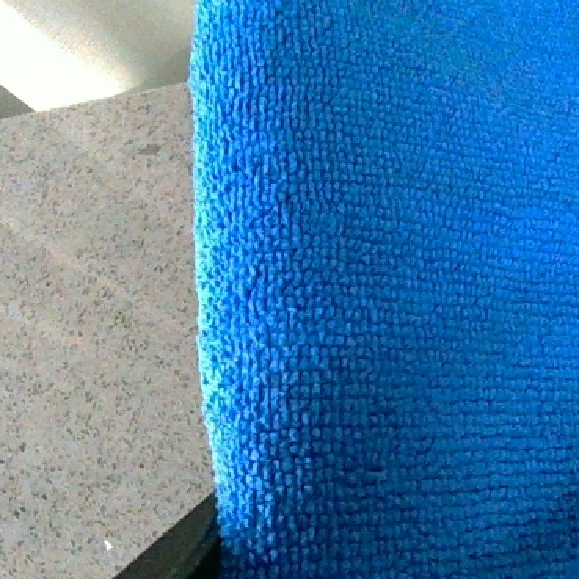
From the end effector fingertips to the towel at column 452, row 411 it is 2cm.
